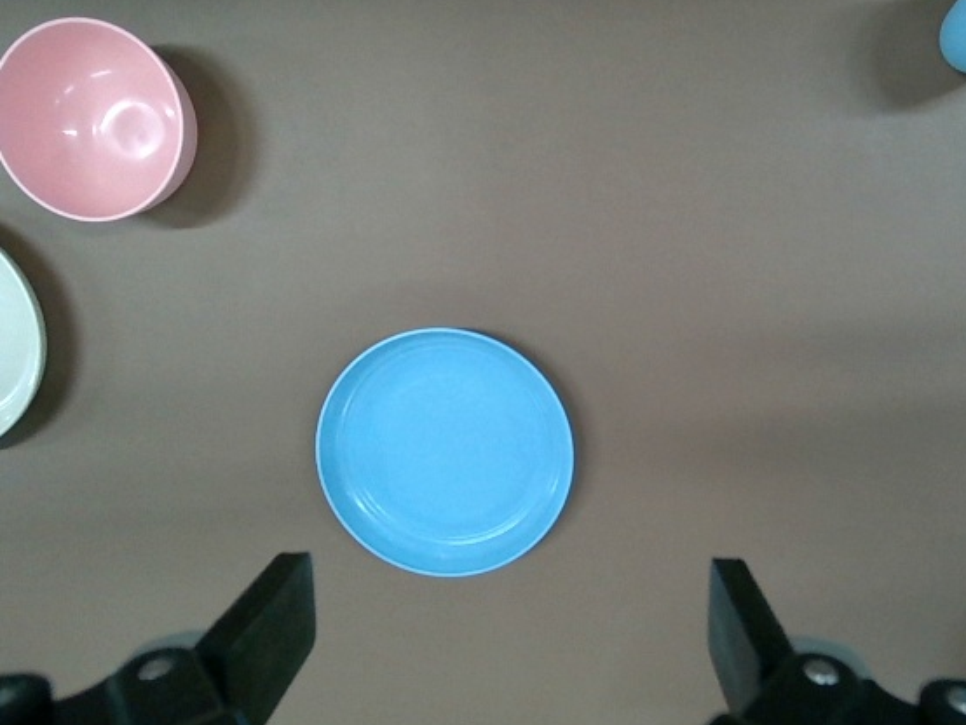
Operator: Gripper pointing at the blue plate seen at column 445, row 450 with under 2 inches of offset from its axis?
A. No
B. Yes
Robot: A
Operator: What's the approach-axis offset to the blue plate seen at column 445, row 450 from the fingertips?
A. 25.8 inches
B. 14.5 inches
C. 45.9 inches
Robot: B
